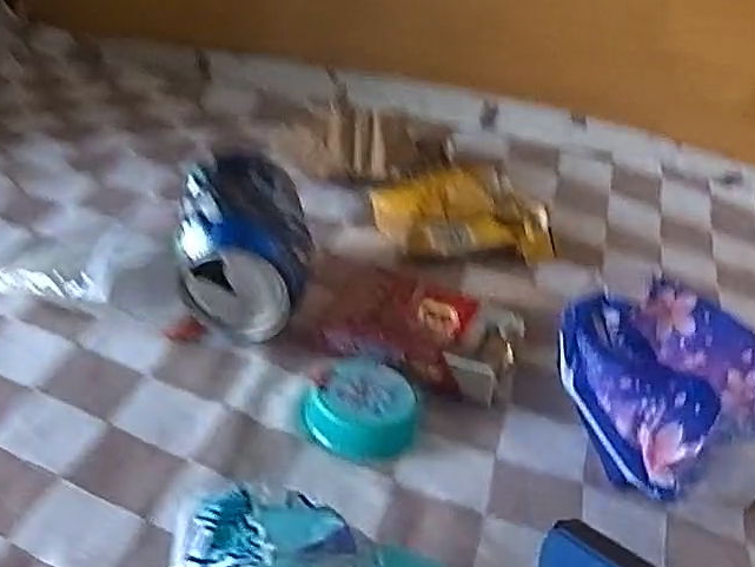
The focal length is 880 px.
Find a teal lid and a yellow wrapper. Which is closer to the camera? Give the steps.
Teal lid: pixel (362, 402), depth ≈ 36.6 cm
Yellow wrapper: pixel (463, 210), depth ≈ 50.1 cm
Compare the depths: 36.6 < 50.1
Closer to the camera: teal lid
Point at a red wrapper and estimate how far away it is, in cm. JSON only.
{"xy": [399, 329], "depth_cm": 40.5}
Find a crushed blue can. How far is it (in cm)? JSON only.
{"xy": [243, 248], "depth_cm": 38.6}
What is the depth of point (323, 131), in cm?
56.0
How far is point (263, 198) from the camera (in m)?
0.43
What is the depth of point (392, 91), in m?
0.67
